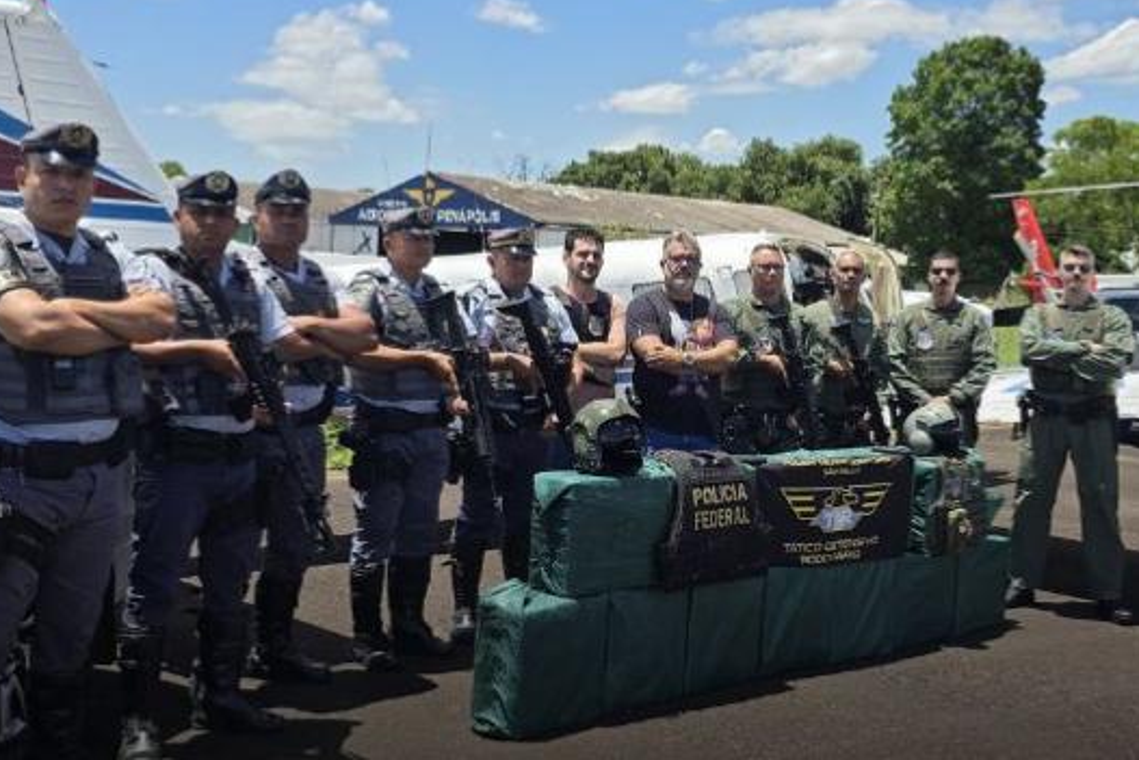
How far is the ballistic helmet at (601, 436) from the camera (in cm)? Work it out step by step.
Endpoints: (606, 398), (606, 475)
True size ≈ 28.7 cm
Apparent size = 475 - 398 = 77 px
Focal length ≈ 1170 px
Depth = focal length × true size / apparent size = 1170 × 28.7 / 77 = 436.1 cm
